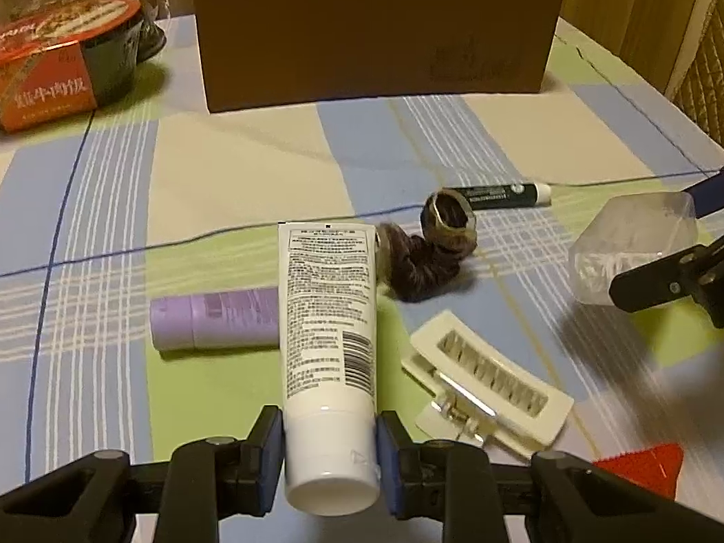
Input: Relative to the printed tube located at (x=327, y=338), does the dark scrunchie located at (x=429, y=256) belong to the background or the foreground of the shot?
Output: The background.
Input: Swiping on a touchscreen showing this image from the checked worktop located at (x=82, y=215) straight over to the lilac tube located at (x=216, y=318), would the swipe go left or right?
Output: Right.
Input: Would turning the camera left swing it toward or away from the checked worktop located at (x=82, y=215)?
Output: Toward.
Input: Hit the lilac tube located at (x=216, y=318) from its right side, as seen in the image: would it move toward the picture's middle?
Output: No.
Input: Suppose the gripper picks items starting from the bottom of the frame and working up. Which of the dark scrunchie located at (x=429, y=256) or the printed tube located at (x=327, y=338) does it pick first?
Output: The printed tube.
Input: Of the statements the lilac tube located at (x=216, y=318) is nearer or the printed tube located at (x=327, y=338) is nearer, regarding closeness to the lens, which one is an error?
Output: The lilac tube is nearer.
